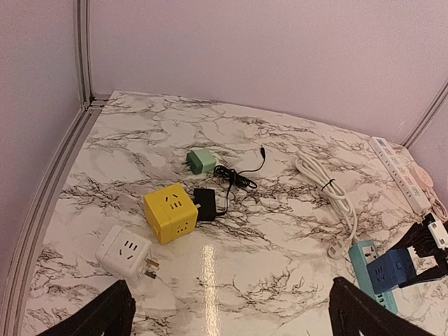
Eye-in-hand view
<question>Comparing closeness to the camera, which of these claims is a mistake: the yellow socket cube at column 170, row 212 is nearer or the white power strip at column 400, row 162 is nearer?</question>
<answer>The white power strip is nearer.</answer>
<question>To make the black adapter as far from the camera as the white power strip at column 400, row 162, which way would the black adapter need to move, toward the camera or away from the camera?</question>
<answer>Away from the camera.</answer>
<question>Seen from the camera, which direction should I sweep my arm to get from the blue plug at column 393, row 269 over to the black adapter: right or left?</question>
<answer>Left.</answer>
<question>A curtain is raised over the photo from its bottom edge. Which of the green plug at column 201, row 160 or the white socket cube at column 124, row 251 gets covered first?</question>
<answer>The white socket cube.</answer>
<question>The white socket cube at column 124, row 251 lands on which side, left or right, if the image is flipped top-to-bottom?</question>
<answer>Left.</answer>
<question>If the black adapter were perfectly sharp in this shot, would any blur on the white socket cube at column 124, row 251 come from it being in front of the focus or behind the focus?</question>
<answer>In front of the focus.</answer>
